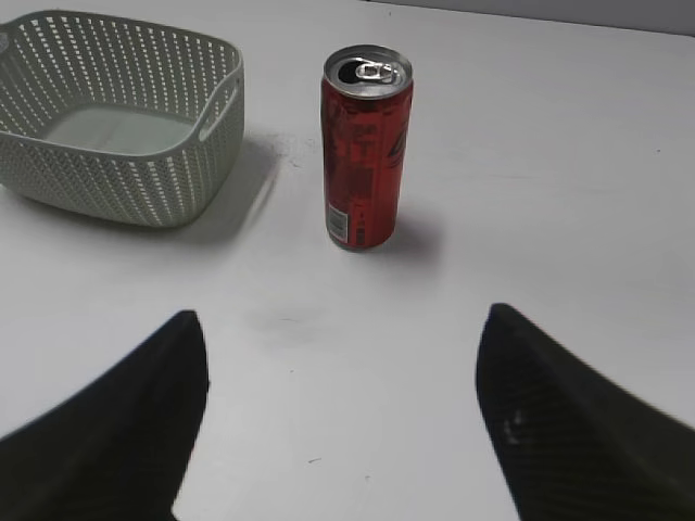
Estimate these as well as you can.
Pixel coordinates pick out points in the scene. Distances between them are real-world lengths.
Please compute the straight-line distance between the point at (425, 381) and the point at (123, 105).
36.9 centimeters

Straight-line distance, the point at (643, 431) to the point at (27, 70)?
51.1 centimeters

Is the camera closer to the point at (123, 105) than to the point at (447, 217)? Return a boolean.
false

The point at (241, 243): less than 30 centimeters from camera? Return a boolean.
false

